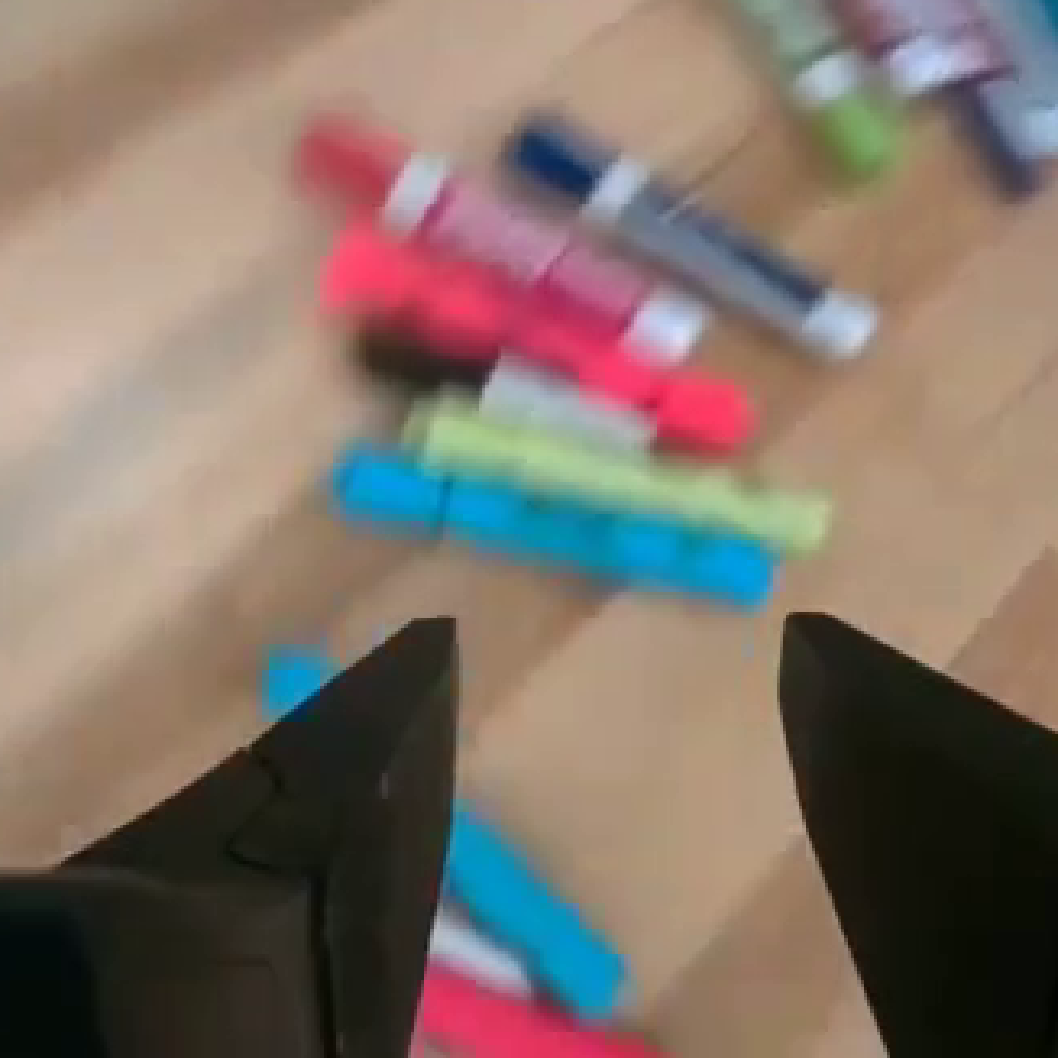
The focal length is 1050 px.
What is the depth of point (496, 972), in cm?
26.2
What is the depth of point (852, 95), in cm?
32.9
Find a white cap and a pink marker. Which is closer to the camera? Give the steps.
White cap: pixel (839, 325), depth ~ 31.3 cm
Pink marker: pixel (357, 163), depth ~ 27.7 cm
Depths: 27.7 < 31.3
Closer: pink marker
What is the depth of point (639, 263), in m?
0.31
